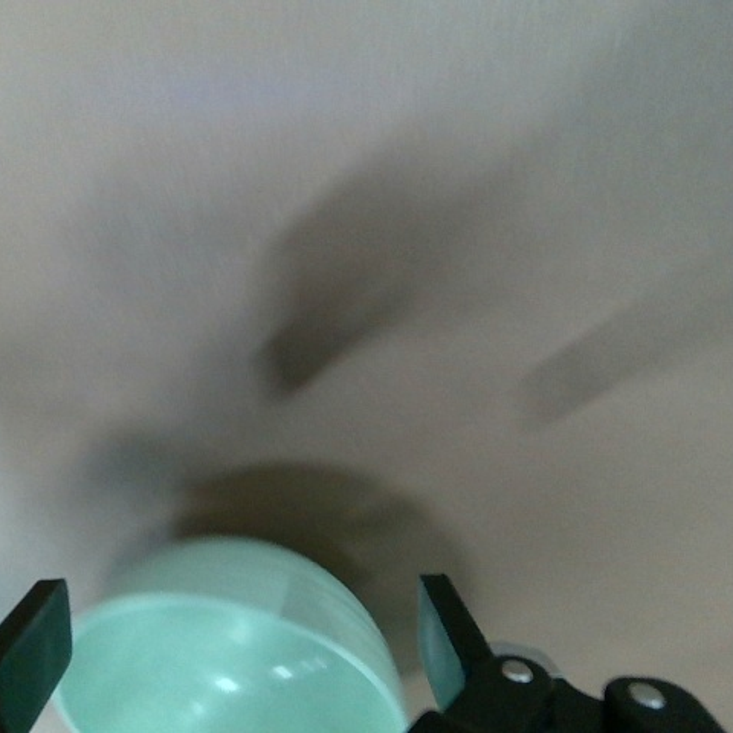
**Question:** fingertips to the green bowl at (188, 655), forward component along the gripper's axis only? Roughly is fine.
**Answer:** 3 inches along the approach axis.

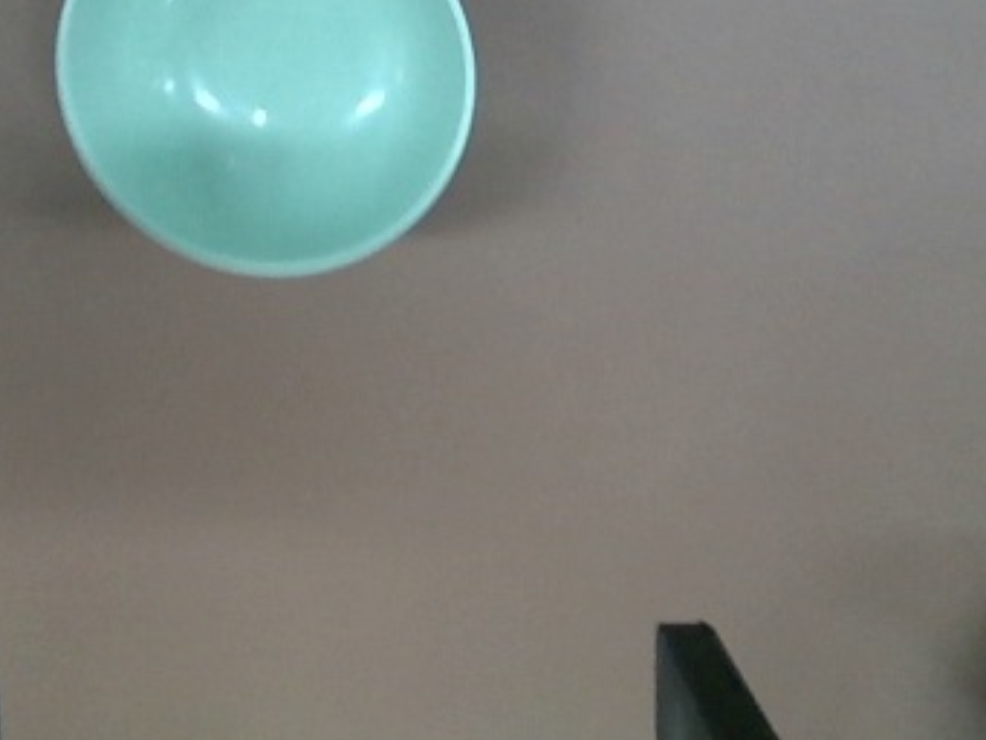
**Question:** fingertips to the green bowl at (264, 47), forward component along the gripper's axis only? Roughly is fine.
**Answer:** 10 inches along the approach axis.

